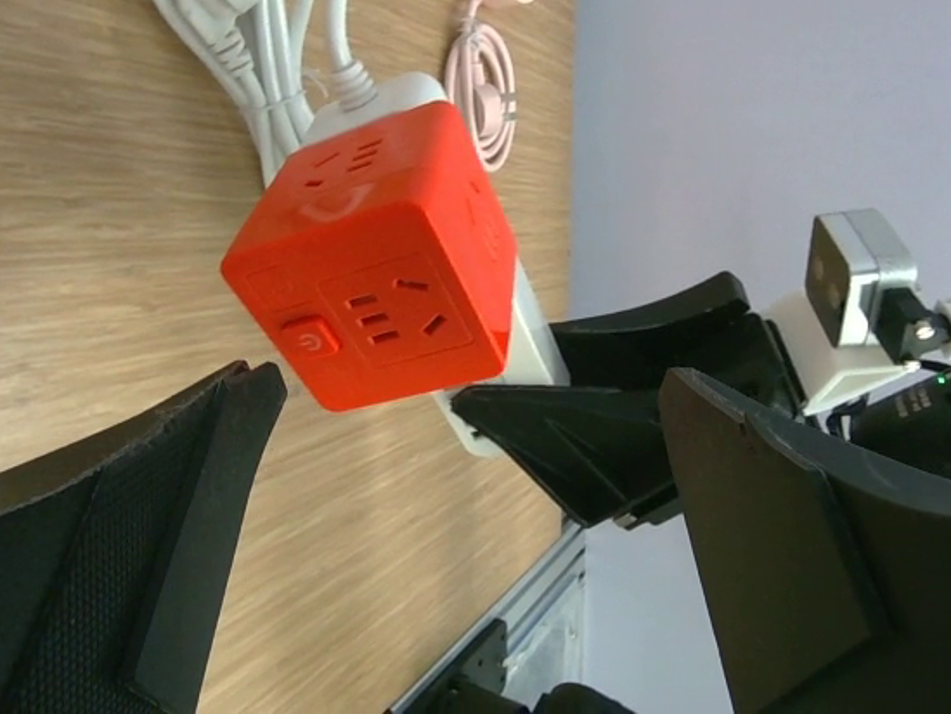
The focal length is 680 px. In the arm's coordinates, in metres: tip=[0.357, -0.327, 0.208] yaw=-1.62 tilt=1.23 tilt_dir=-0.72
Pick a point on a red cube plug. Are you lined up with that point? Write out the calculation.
Red cube plug: at (383, 271)
Going straight down, the gripper lands at: (2, 340)
Error right in the picture ≈ 0.006 m
Error up in the picture ≈ 0.025 m
Picture right, in the arm's axes = (cos(yaw), sin(yaw)) = (cos(-1.62), sin(-1.62)) = (-0.049, -0.999)
Picture up, in the arm's axes = (-sin(yaw), cos(yaw)) = (0.999, -0.049)
Move = error right × picture right + error up × picture up = 0.006 × (-0.049, -0.999) + 0.025 × (0.999, -0.049) = (0.025, -0.007) m
Goal = tip + move = (0.357, -0.327) + (0.025, -0.007) = (0.382, -0.334) m
Length of the move = √(0.025² + (-0.007)²) = 0.026 m
Lined up (within 0.02 m)? 0.026 ≥ 0.02, so no
